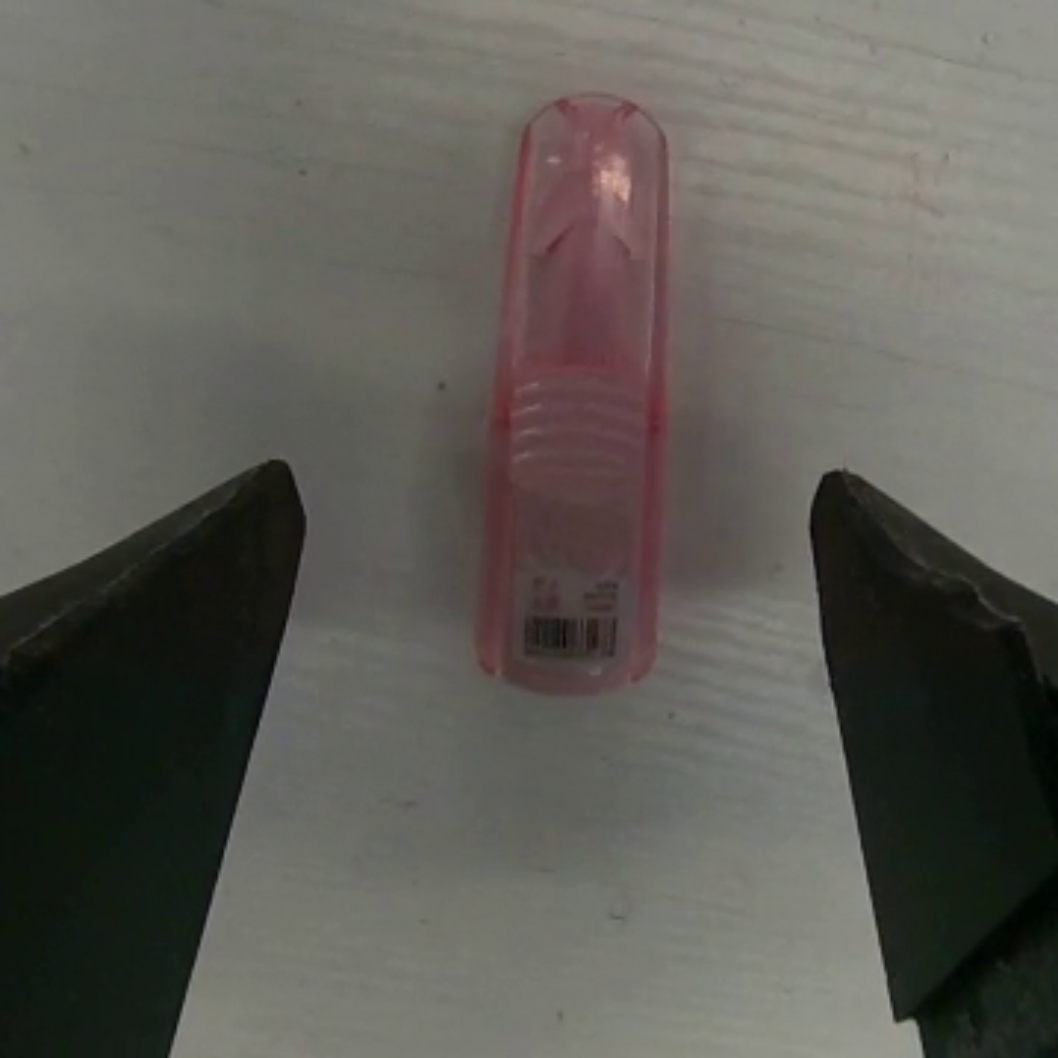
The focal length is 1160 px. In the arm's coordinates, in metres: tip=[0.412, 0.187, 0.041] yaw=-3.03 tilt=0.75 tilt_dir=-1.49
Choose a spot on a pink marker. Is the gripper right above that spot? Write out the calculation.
Pink marker: pixel (579, 414)
Where the gripper would land: (554, 478)
Gap right in the image ≈ 0.004 m
Gap up in the image ≈ 0.009 m
Image right, in the arm's axes = (cos(yaw), sin(yaw)) = (cos(-3.03), sin(-3.03)) = (-0.994, -0.111)
Image up, in the arm's axes = (-sin(yaw), cos(yaw)) = (0.111, -0.994)
Move = gap right × image right + gap up × image up = 0.004 × (-0.994, -0.111) + 0.009 × (0.111, -0.994) = (-0.003, -0.009) m
Target = tip + move = (0.412, 0.187) + (-0.003, -0.009) = (0.409, 0.178) m
Distance to move = √((-0.003)² + (-0.009)²) = 0.009 m
Lined up (within 0.02 m)? 0.009 < 0.02, so yes
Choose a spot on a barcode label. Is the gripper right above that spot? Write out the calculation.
Barcode label: pixel (552, 635)
Where the gripper would land: (554, 478)
Gap right in the image ≈ 0.000 m
Gap up in the image ≈ -0.023 m
Image right, in the arm's axes = (cos(yaw), sin(yaw)) = (cos(-3.03), sin(-3.03)) = (-0.994, -0.111)
Image up, in the arm's axes = (-sin(yaw), cos(yaw)) = (0.111, -0.994)
Move = gap right × image right + gap up × image up = 0.000 × (-0.994, -0.111) + (-0.023) × (0.111, -0.994) = (-0.003, 0.023) m
Target = tip + move = (0.412, 0.187) + (-0.003, 0.023) = (0.409, 0.210) m
Distance to move = √((-0.003)² + 0.023²) = 0.023 m
Lined up (within 0.02 m)? 0.023 ≥ 0.02, so no
